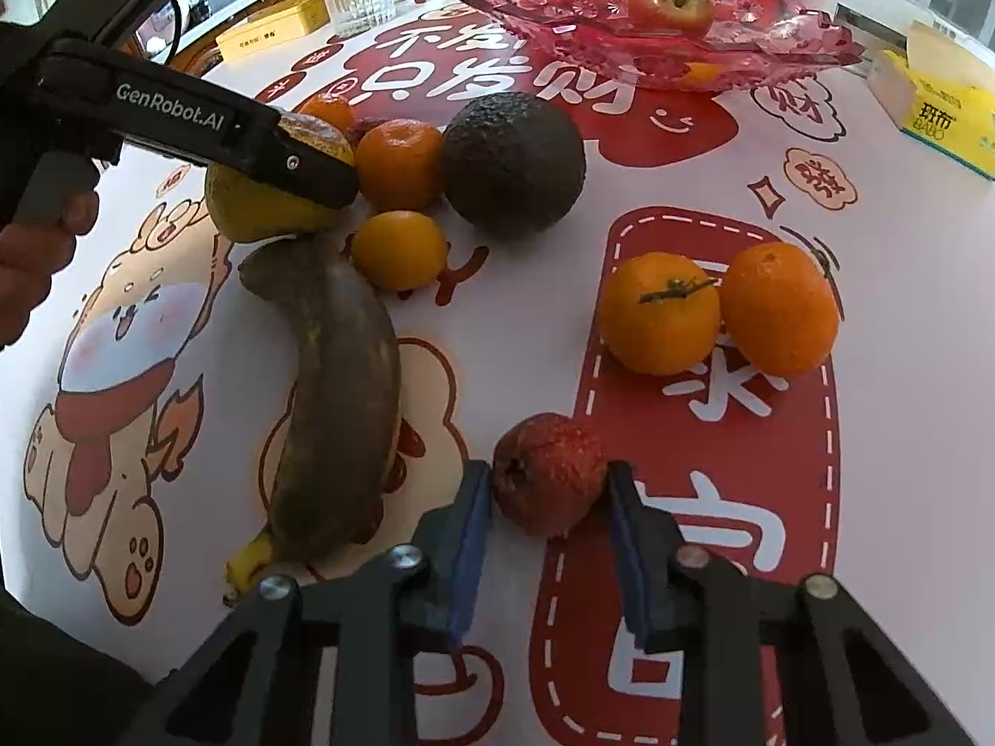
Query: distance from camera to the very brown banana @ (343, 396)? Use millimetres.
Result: 115 mm.
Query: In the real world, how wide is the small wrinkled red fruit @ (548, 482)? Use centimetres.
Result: 2.9 cm.
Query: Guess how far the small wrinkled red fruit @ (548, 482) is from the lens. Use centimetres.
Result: 10.4 cm.
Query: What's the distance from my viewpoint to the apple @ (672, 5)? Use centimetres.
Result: 23.2 cm.
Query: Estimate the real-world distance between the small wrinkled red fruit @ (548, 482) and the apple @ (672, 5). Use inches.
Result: 12.8 in.
